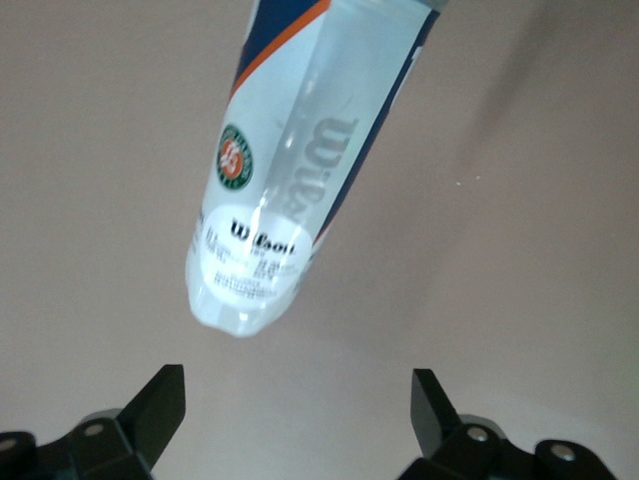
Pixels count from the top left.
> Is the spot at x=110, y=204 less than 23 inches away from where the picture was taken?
Yes.
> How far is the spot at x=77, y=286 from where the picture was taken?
13.3 inches.
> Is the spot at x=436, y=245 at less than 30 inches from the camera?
Yes.
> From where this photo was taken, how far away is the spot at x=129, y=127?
9.7 inches.
